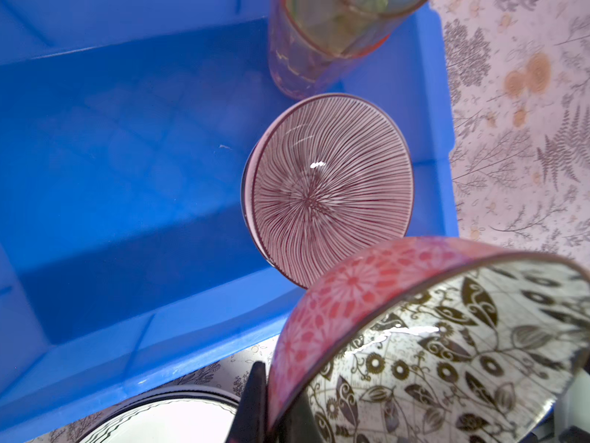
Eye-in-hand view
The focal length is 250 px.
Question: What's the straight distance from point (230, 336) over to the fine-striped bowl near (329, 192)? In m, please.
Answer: 0.125 metres

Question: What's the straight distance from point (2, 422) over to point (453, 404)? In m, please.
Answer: 0.252 metres

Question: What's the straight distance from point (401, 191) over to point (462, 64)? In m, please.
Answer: 0.231 metres

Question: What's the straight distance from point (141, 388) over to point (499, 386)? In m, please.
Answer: 0.188 metres

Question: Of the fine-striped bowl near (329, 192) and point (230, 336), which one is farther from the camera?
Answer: the fine-striped bowl near (329, 192)

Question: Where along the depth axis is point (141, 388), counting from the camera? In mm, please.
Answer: 143 millimetres

